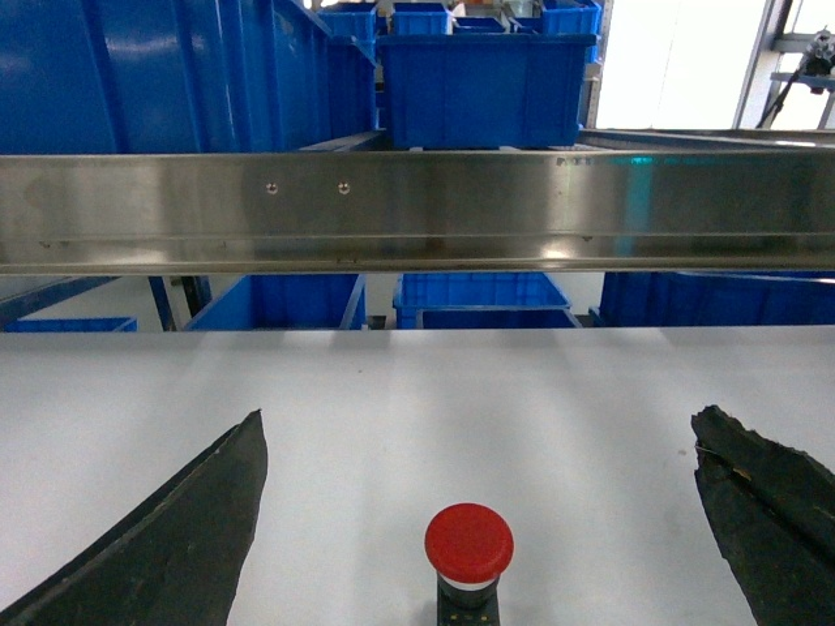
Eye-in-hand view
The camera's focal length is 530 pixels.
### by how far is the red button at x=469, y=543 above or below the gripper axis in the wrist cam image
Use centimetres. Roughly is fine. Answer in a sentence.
The vertical component of the red button at x=469, y=543's offset from the gripper axis, in the wrist image, is 13 centimetres down.

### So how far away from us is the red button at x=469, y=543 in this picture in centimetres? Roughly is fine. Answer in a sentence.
From the viewpoint of this photo, the red button at x=469, y=543 is 23 centimetres away.

